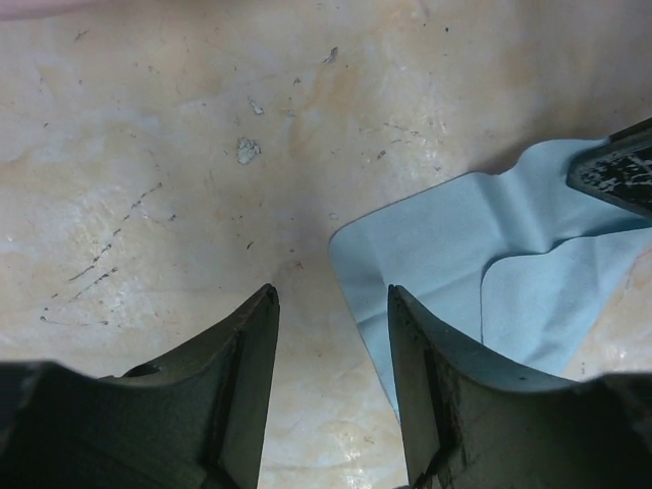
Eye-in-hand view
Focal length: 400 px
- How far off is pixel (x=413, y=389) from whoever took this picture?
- 0.103 m.
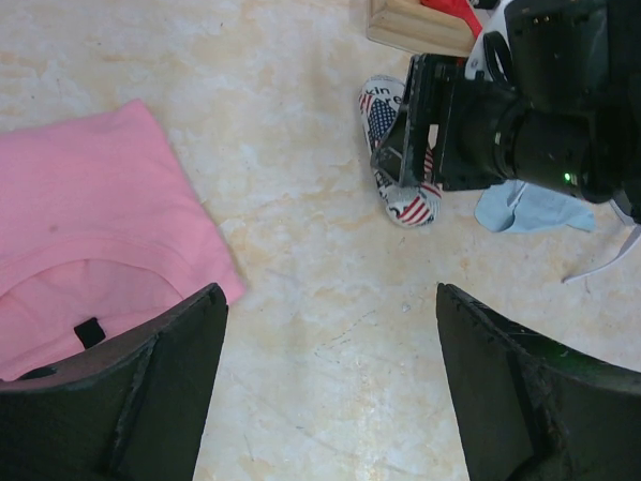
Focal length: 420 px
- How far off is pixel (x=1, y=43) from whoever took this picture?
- 0.353 m.
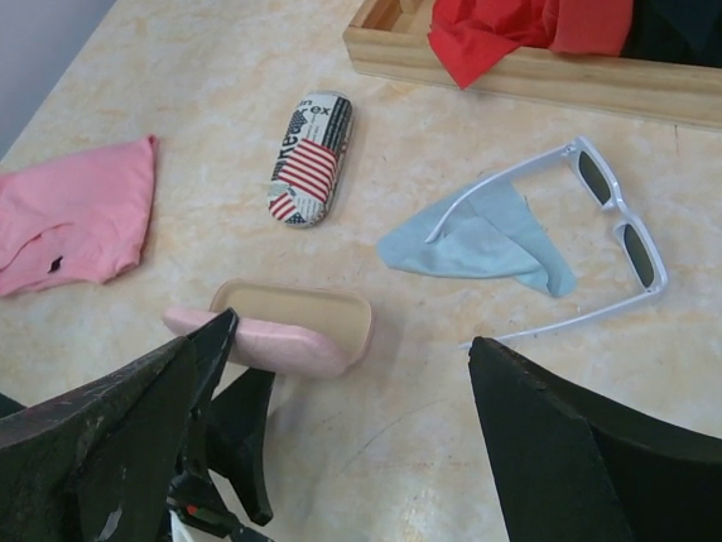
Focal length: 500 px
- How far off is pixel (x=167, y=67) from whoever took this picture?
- 0.689 m.
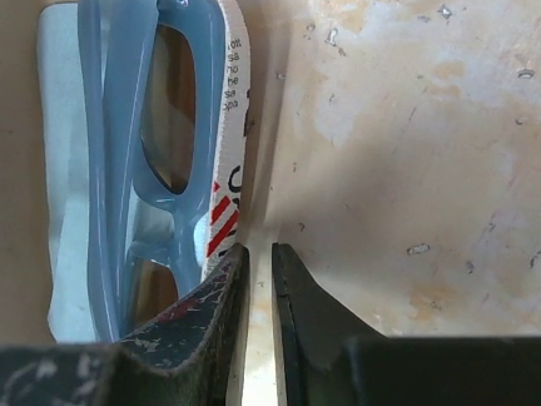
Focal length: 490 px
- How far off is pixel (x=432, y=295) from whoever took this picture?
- 0.129 m.
